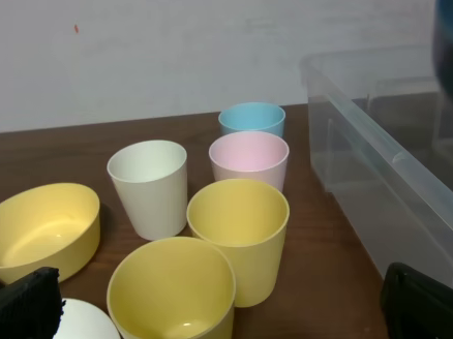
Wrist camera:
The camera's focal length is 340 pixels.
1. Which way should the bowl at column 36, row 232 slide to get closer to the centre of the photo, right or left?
right
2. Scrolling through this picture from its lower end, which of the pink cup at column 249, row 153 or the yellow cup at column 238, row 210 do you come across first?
the yellow cup
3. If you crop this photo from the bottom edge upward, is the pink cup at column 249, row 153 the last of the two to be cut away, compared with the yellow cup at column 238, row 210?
yes
